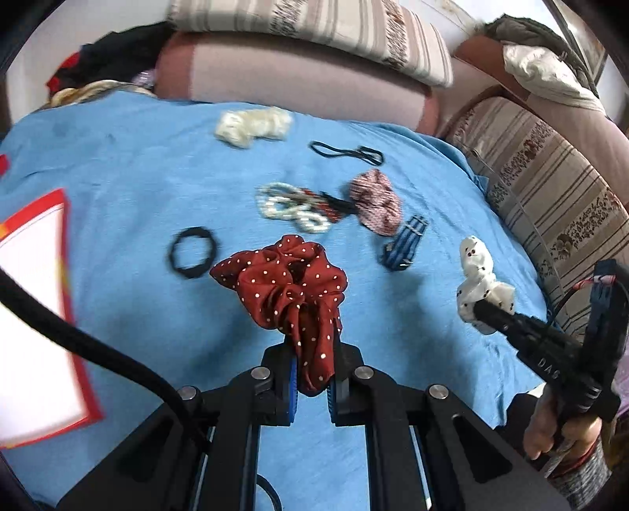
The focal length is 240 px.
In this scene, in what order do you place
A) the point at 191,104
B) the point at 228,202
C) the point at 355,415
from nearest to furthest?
the point at 355,415
the point at 228,202
the point at 191,104

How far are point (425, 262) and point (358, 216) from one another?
11.1 centimetres

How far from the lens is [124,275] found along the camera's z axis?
17.5 cm

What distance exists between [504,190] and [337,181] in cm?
51.0

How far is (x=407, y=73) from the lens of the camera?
1.443ft

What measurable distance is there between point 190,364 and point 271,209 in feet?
0.607

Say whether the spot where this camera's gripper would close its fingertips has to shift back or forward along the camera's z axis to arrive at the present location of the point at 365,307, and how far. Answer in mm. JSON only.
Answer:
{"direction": "forward", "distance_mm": 109}

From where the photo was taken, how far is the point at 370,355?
0.211m

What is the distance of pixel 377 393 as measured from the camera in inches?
2.61

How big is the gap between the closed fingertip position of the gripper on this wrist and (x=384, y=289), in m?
0.152

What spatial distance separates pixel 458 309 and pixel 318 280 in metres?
0.159

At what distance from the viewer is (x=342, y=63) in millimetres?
426

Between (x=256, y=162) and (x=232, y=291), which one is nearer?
(x=232, y=291)

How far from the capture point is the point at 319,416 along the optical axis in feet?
0.548

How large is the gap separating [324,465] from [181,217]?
0.271m

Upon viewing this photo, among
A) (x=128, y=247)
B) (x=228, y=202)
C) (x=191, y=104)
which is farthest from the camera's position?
(x=191, y=104)

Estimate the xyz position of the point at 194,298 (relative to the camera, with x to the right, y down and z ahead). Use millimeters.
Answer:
(-103, 30, 191)

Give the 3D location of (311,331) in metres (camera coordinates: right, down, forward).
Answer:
(0.000, 0.029, 0.099)

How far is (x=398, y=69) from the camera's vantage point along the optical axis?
0.428 metres

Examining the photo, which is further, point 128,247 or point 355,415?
point 128,247

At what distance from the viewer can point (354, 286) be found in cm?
25.0

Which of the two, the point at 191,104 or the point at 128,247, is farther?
the point at 191,104

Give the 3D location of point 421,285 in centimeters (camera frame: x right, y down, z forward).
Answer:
(13.6, 2.7, 28.0)

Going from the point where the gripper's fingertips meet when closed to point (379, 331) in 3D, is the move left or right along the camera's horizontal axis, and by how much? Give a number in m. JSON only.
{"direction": "right", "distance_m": 0.066}

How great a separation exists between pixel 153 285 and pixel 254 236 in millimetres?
115

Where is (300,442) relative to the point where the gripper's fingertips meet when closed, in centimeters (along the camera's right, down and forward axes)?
(-1.0, 10.4, 2.0)

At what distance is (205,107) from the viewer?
1.257 ft
